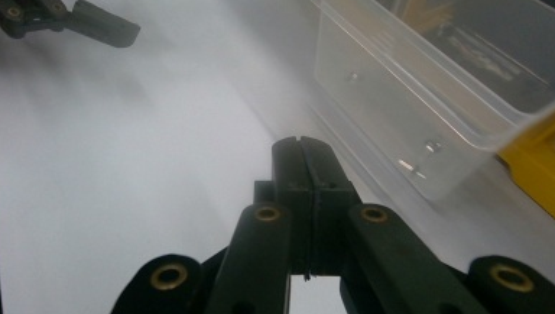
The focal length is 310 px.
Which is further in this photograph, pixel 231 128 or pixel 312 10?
pixel 312 10

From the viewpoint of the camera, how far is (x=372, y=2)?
133mm

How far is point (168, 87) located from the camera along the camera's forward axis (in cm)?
24.4

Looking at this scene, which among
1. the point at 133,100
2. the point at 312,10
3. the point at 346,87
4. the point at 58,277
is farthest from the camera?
the point at 312,10

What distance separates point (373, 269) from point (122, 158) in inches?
7.73

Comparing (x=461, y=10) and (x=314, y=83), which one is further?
(x=314, y=83)

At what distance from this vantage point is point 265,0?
30.1 cm

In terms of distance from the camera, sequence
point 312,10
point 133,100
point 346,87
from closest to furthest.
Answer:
point 346,87 → point 133,100 → point 312,10

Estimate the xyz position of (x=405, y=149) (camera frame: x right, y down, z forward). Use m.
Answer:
(0.077, -0.004, 0.191)

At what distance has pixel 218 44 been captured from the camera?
270 mm

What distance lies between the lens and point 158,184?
20.3 cm

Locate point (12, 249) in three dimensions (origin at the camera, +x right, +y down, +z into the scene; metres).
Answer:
(-0.155, 0.054, 0.179)

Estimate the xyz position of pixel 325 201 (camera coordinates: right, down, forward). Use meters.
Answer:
(0.012, 0.012, 0.082)

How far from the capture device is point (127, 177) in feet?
0.671

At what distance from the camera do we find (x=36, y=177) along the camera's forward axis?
0.202 metres

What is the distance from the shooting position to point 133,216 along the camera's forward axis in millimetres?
191

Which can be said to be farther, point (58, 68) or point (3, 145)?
point (58, 68)

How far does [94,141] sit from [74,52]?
0.322 feet

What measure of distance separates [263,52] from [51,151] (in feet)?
0.580

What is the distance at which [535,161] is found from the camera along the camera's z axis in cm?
18.6

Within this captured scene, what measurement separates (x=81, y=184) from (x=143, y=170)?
0.132ft

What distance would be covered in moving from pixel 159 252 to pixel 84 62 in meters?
0.178

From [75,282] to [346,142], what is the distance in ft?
0.610
